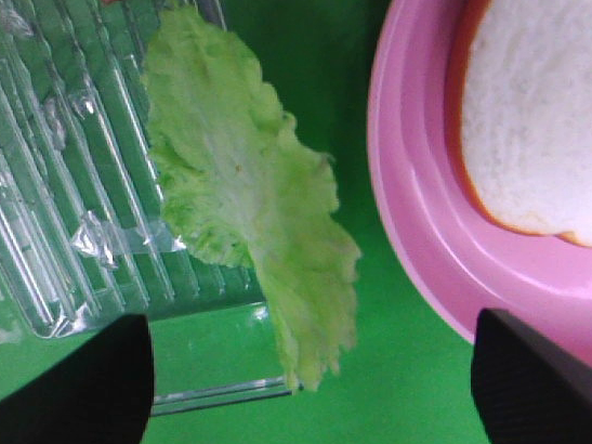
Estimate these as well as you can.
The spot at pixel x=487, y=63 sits 15.9 centimetres from the camera.
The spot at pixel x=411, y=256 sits 17.8 centimetres from the camera.
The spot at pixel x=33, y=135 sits 20.1 centimetres from the camera.
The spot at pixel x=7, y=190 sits 21.0 centimetres from the camera.
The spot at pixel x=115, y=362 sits 10.0 centimetres from the camera.
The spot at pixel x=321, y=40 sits 18.0 centimetres from the camera.
